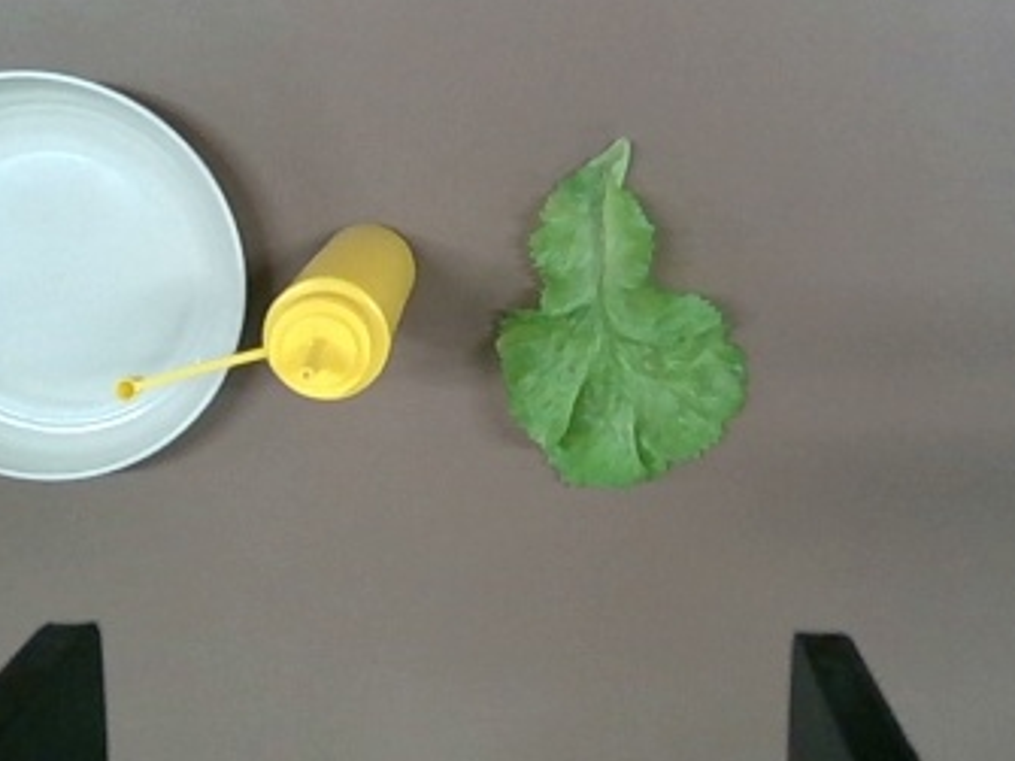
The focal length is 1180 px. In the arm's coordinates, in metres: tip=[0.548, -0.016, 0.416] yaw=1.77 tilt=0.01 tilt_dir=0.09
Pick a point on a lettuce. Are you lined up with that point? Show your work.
Lettuce: at (619, 331)
Where the gripper would land: (505, 248)
Offset right in the picture ≈ 0.054 m
Offset up in the picture ≈ -0.039 m
Picture right, in the arm's axes = (cos(yaw), sin(yaw)) = (cos(1.77), sin(1.77)) = (-0.198, 0.980)
Picture up, in the arm's axes = (-sin(yaw), cos(yaw)) = (-0.980, -0.198)
Move = offset right × picture right + offset up × picture up = 0.054 × (-0.198, 0.980) + (-0.039) × (-0.980, -0.198) = (0.028, 0.061) m
Target = tip + move = (0.548, -0.016) + (0.028, 0.061) = (0.576, 0.045) m
Distance to move = √(0.028² + 0.061²) = 0.067 m
Lined up (within 0.02 m)? 0.067 ≥ 0.02, so no
